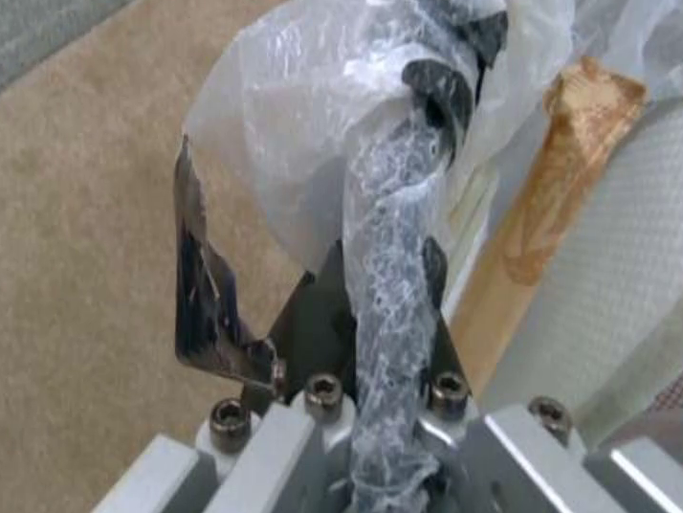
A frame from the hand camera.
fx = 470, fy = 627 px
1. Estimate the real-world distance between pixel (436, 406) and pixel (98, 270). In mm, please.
393
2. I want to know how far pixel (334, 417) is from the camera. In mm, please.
99
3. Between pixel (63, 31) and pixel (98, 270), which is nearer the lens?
pixel (98, 270)
